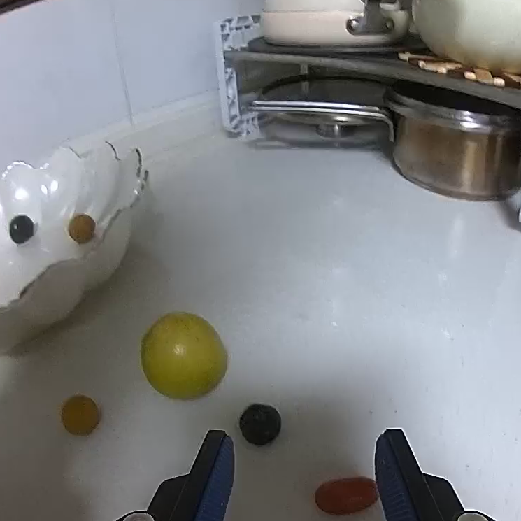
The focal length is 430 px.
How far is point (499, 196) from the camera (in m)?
0.399
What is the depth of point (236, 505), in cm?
19.4
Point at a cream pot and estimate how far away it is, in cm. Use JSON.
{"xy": [486, 6], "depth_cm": 27.0}
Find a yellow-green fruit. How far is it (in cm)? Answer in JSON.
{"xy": [183, 350], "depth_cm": 22.0}
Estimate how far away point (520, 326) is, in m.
0.274
